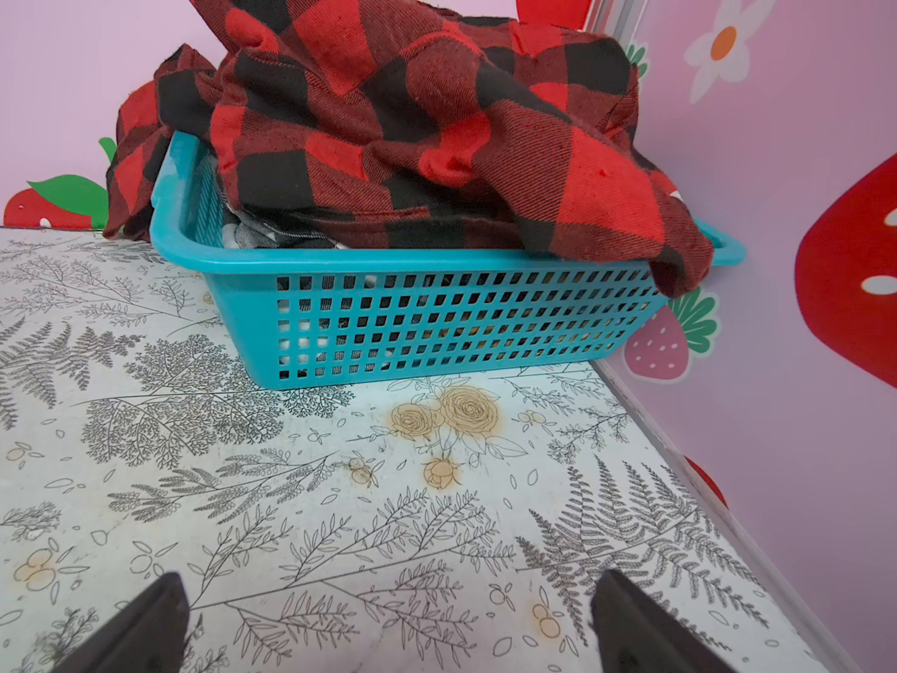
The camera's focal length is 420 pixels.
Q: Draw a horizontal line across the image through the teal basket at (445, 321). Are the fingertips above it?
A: no
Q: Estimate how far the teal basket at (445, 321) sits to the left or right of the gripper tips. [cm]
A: 3.5 cm right
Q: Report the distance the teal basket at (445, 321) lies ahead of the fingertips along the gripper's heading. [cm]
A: approx. 17.0 cm
